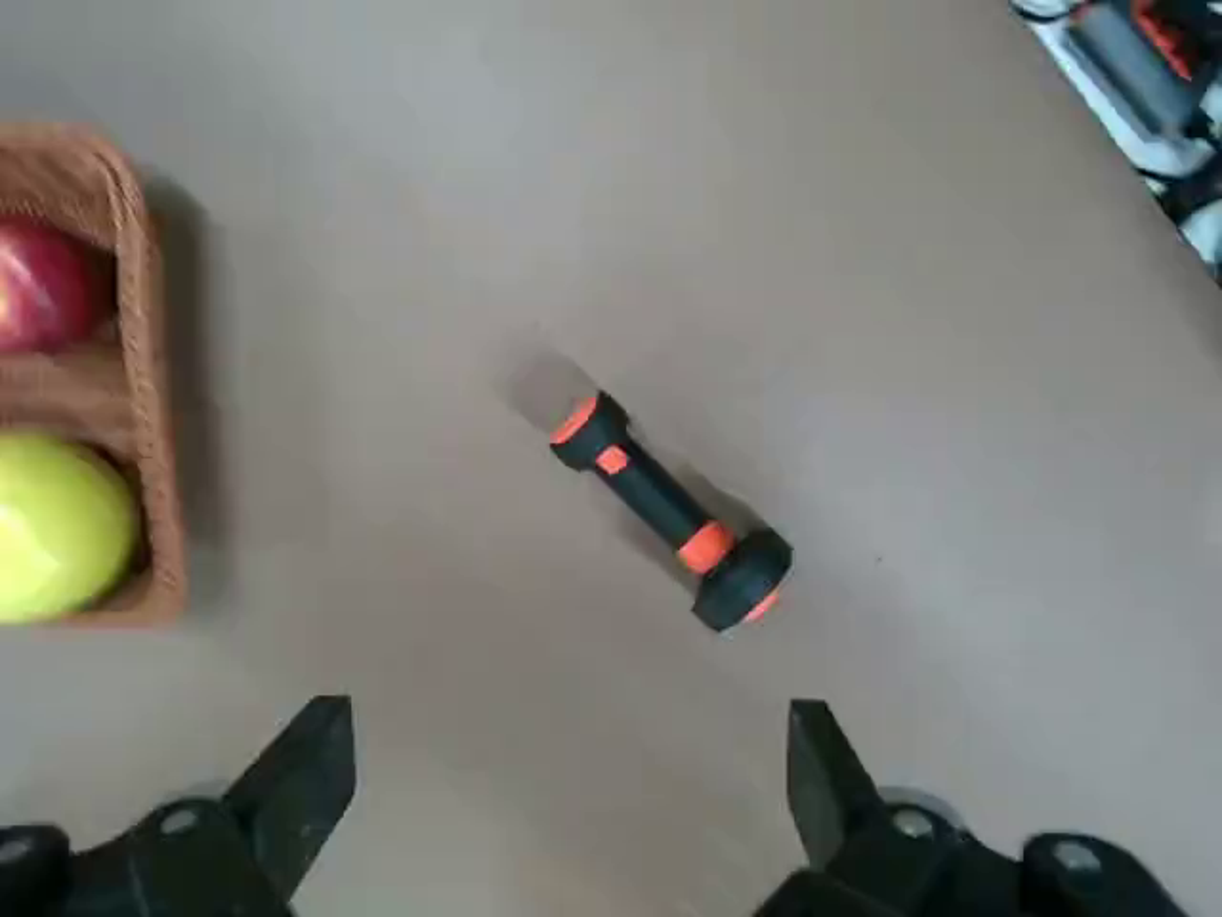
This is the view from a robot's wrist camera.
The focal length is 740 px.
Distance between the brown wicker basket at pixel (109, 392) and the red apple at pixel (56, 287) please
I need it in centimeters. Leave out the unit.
7.5

